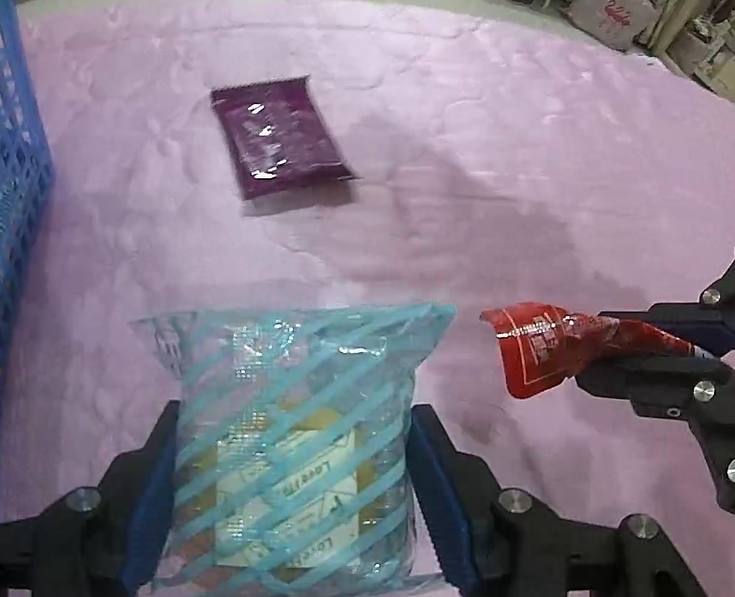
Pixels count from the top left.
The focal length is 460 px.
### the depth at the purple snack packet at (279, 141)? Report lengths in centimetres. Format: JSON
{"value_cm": 20.4}

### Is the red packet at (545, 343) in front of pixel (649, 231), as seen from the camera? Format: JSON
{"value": true}

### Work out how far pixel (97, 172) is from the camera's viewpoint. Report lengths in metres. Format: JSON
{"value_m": 0.181}

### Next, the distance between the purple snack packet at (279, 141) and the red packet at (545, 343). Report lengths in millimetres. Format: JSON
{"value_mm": 149}

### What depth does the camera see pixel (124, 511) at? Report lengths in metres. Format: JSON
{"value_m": 0.068}

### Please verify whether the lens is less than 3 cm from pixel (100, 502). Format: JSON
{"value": false}

